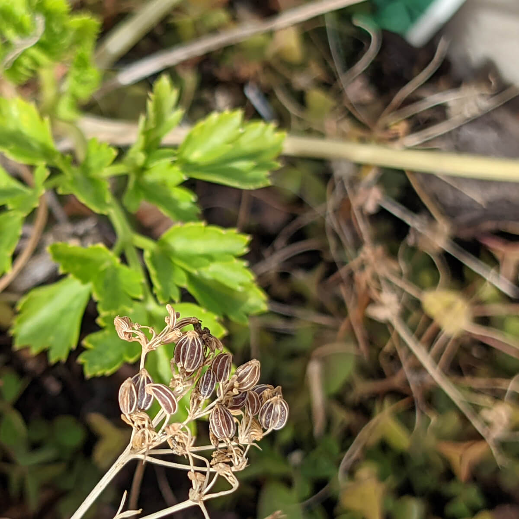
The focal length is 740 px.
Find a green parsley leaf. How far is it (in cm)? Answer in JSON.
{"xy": [205, 270], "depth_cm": 6.5}
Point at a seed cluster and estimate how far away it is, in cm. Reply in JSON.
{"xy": [202, 382], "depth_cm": 4.8}
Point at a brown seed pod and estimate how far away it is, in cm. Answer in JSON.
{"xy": [189, 351], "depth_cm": 4.7}
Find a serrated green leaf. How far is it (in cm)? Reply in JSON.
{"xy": [231, 151], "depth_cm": 6.7}
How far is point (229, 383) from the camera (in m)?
0.048
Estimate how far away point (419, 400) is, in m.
0.083
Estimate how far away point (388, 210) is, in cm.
8.7
